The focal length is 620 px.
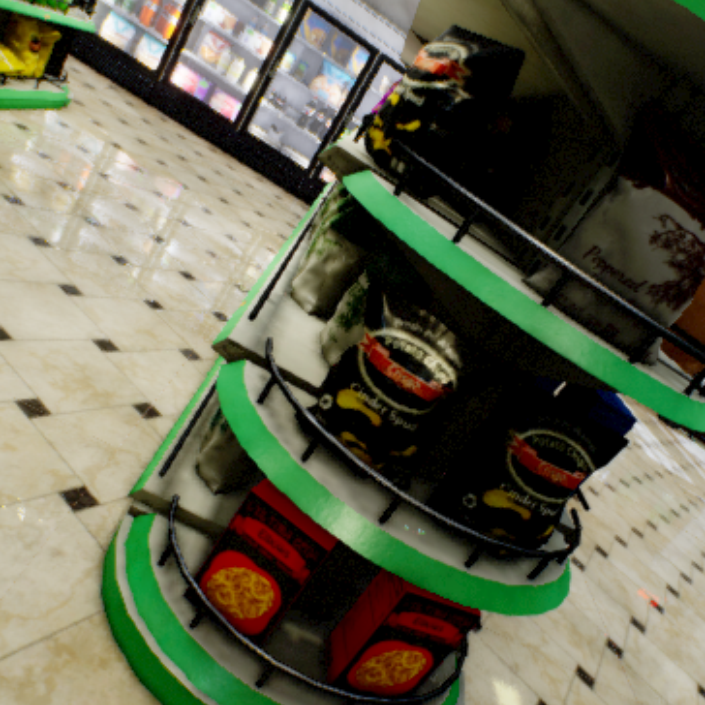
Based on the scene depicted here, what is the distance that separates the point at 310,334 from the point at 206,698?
1.12m

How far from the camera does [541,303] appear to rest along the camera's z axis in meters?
1.21

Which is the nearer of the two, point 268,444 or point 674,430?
point 268,444

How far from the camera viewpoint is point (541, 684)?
2421mm

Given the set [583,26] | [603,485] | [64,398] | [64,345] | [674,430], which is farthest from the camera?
[674,430]

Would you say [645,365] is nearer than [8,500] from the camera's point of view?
Yes

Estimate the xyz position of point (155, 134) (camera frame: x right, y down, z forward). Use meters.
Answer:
(-2.02, -2.25, 6.72)

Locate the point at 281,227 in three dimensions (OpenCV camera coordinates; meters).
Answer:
(-0.69, -1.25, 6.38)

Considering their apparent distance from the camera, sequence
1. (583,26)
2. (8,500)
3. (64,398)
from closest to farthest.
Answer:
(583,26) < (8,500) < (64,398)

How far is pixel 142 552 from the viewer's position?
178 centimetres

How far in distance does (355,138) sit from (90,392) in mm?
1419

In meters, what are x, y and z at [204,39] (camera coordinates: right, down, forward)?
(-1.79, -3.84, 7.97)

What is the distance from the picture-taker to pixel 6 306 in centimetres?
269

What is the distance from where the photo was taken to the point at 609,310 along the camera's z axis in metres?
1.29

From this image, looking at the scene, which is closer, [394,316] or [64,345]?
[394,316]

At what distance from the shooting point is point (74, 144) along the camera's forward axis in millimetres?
4972

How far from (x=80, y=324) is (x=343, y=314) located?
1.51 m

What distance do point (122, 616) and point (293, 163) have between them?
275 inches

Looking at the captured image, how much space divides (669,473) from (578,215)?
21.0ft

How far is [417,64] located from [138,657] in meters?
1.70

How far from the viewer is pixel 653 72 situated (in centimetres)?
134

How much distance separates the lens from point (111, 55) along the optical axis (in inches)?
301

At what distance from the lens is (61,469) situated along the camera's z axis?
2.08 meters
